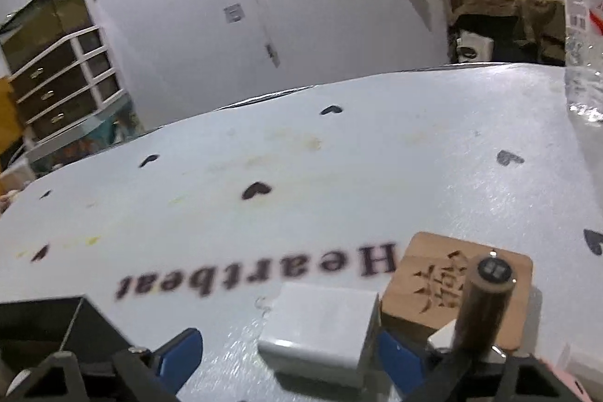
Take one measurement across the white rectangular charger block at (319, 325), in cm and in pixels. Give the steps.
Real size: about 4.6 cm
Opposite edges: (310, 379), (327, 287)
Size in pixels = sqrt((327 - 310)^2 + (379 - 287)^2) = 94 px
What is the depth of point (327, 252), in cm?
23.0
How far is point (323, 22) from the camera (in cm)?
89.6
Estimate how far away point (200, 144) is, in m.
0.42
